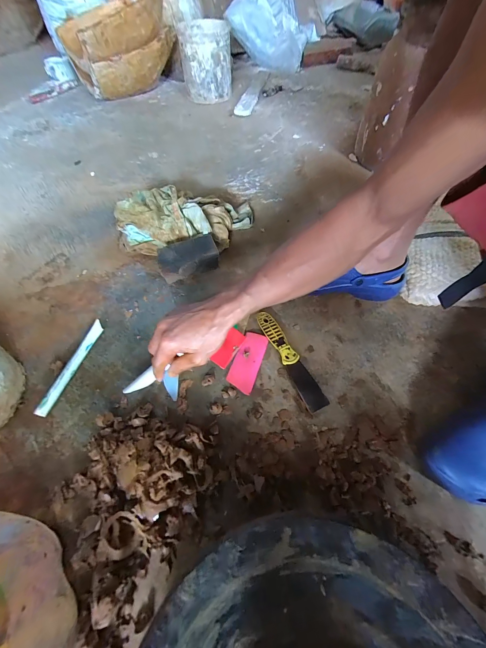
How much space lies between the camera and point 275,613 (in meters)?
0.239

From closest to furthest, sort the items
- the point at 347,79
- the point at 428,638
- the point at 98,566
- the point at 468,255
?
the point at 428,638 → the point at 98,566 → the point at 468,255 → the point at 347,79

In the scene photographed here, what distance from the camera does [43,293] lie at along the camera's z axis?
536mm

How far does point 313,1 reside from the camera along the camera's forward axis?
46.65 inches

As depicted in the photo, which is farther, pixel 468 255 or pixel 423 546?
pixel 468 255

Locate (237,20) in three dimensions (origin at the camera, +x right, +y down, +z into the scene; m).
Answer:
(-0.023, -1.145, 1.000)

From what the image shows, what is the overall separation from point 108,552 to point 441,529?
0.413 m

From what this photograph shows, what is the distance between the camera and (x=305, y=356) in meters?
0.464

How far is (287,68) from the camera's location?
105.9 centimetres

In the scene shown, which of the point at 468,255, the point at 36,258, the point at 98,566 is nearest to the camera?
the point at 98,566

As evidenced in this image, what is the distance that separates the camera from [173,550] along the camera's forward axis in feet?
1.084

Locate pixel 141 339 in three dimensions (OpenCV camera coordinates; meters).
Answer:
(-0.187, 0.029, 0.486)

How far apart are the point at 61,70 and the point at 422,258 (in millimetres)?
1553

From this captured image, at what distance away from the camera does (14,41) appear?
56.69 inches

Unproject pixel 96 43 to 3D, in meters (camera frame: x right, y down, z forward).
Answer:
(-0.464, -0.892, 0.841)

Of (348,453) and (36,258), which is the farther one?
(36,258)

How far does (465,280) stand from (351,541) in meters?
0.362

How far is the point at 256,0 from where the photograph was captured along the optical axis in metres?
1.021

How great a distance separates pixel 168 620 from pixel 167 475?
5.14 inches

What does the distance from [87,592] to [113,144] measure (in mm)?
1070

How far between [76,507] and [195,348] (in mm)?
263

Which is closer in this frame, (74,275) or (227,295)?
(227,295)

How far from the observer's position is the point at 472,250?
53.4 centimetres
